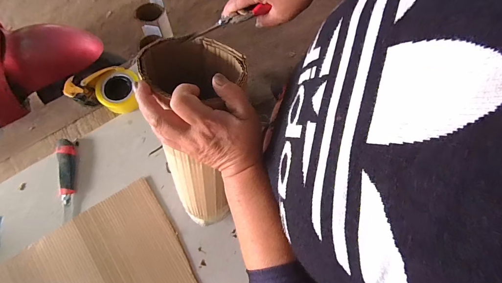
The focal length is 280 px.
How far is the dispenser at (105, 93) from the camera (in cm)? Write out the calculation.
Edges: (64, 84), (138, 104)
Physical span: about 20.9 cm
Span in pixels = sqrt((138 - 64)^2 + (104 - 84)^2) = 77 px
Distance from the camera = focal length * physical span / span in pixels = 280 * 20.9 / 77 = 76.0 cm
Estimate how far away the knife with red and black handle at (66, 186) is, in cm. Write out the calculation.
Edges: (65, 138), (65, 223)
Physical span: about 21.7 cm
Span in pixels = 223 - 138 = 85 px
Distance from the camera = focal length * physical span / span in pixels = 280 * 21.7 / 85 = 71.5 cm
